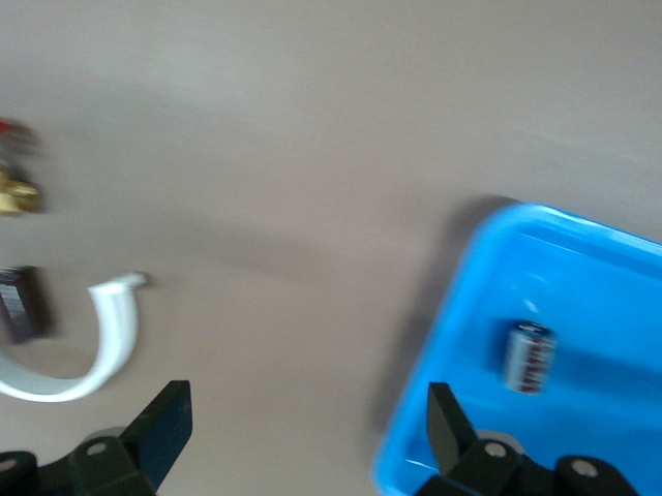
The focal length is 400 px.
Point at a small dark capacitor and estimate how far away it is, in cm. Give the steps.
Position in the image: (528, 357)
Edges: (523, 392), (535, 323)
Size in pixels = √((535 − 523)² + (392 − 323)²) = 70 px
Physical size ≈ 5.1 cm
Distance from the camera = focal length × physical size / size in pixels = 400 × 5.1 / 70 = 29.1 cm
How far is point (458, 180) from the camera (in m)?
0.285
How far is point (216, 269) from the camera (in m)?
0.322
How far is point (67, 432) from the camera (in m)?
0.383
